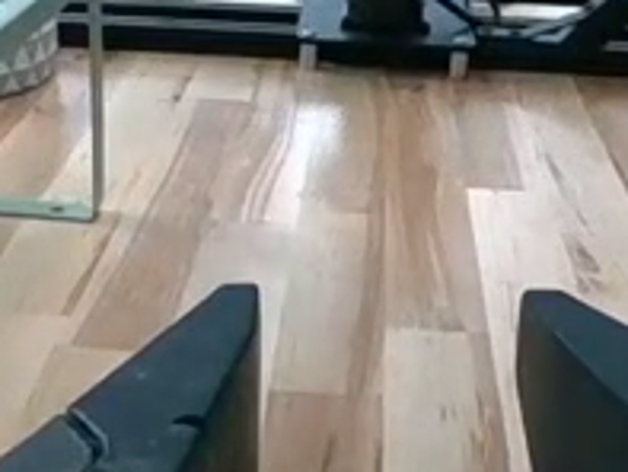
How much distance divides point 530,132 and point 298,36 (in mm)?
194

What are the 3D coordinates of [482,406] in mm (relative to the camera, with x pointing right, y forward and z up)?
(64, 395, -64)

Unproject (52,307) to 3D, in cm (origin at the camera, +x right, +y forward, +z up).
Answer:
(-11.3, 44.7, -3.0)

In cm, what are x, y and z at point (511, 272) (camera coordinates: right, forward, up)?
(9.3, 48.9, -1.7)

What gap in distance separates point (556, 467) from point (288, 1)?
0.757 m

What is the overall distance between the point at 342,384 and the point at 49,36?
0.410 m

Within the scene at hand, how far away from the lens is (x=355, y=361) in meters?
0.421

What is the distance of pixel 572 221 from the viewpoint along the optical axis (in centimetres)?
53.6

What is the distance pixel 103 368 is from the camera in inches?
16.15

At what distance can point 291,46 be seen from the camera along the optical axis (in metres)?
0.752

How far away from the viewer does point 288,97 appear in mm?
687

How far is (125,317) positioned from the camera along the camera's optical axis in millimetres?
444

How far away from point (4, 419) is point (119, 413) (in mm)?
323

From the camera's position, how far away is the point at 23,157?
1.901 feet

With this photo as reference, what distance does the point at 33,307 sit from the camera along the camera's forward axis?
446mm

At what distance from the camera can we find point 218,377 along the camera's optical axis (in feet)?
0.273

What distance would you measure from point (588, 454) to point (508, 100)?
2.051 ft
